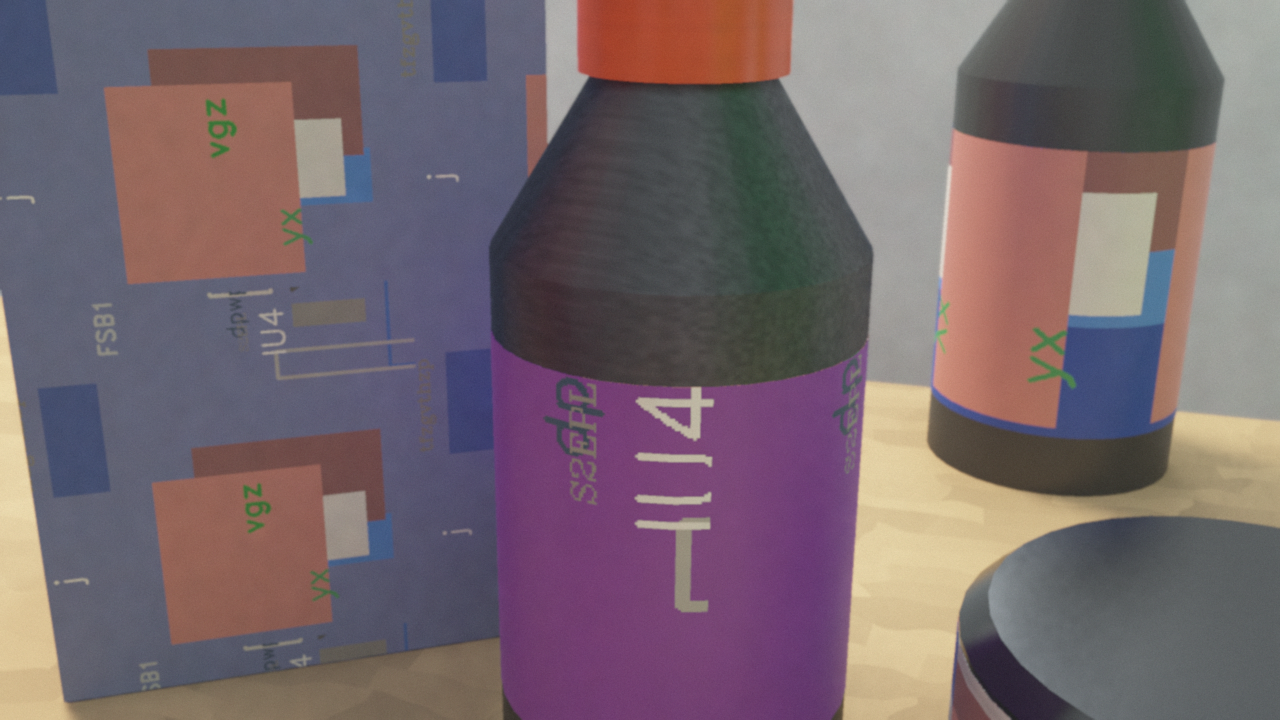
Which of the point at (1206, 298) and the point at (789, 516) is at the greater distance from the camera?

The point at (1206, 298).

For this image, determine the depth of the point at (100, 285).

Approx. 0.211 m.

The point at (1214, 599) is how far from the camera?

Approx. 0.198 m.

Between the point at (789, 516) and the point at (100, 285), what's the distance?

Approx. 0.115 m.

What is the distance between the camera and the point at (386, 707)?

Approx. 0.231 m.

